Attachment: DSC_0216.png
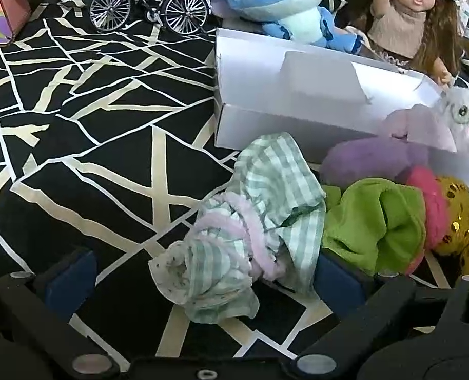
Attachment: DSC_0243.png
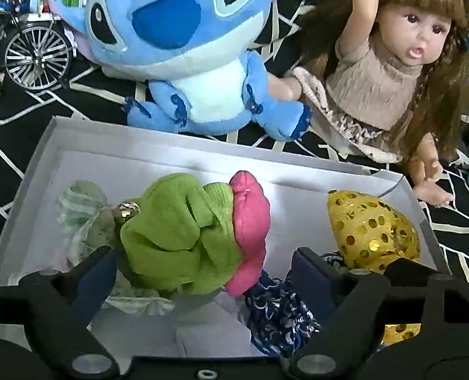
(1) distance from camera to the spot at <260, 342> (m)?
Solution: The depth is 0.194 m.
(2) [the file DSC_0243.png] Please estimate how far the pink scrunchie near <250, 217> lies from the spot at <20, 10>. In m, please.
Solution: roughly 0.301 m
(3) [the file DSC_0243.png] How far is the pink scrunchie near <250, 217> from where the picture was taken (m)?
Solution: Looks like 0.173 m.
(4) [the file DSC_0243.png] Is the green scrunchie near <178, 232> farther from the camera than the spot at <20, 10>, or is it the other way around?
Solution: I think the spot at <20, 10>.
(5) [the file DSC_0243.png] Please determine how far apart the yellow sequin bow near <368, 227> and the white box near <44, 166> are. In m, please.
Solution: That's roughly 0.210 m.
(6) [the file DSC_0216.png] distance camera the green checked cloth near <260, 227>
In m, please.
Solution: The green checked cloth near <260, 227> sits about 0.144 m away.
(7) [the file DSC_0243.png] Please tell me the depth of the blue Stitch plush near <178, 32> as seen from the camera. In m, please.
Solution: 0.243 m.
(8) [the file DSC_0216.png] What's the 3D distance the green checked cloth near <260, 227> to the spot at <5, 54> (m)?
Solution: Estimated: 0.380 m.
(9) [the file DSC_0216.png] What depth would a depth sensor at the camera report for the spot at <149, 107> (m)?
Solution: The spot at <149, 107> sits about 0.313 m away.
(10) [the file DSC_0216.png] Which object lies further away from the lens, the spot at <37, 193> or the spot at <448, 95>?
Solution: I'd go with the spot at <448, 95>.
